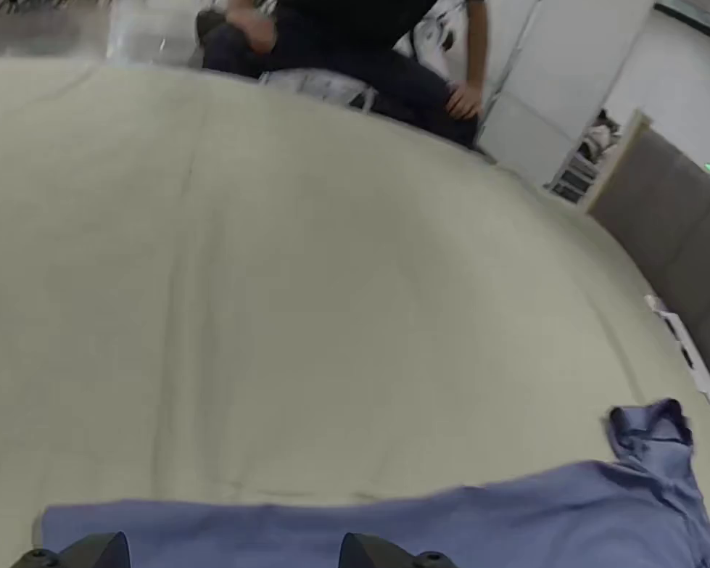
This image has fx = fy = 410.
- Give me the range from the camera to the surface at x=337, y=211.
- 433 mm
- Length of the straight line joining the surface at x=529, y=411 and the surface at x=294, y=82?
- 1100 mm
- what is distance of the surface at x=529, y=411 to the camera
- 325 mm
- Depth of the surface at x=410, y=108 from the viewer?
- 1255 mm
- Depth-wise, the surface at x=346, y=128 or the surface at x=38, y=411: which comes first?
- the surface at x=38, y=411
- Say which is nearer to the lens: the surface at x=246, y=390 or the surface at x=294, y=82.
- the surface at x=246, y=390
